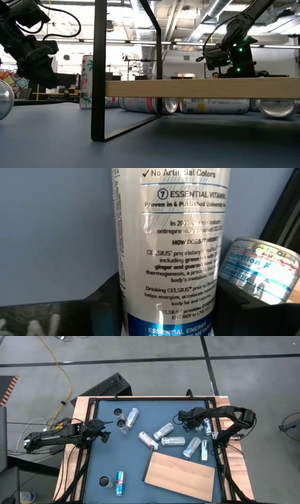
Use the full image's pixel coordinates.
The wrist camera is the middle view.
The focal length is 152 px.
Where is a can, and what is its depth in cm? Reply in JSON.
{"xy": [171, 248], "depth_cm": 6.2}
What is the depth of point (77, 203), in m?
0.10
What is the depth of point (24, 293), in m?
0.10
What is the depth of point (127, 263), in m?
0.07
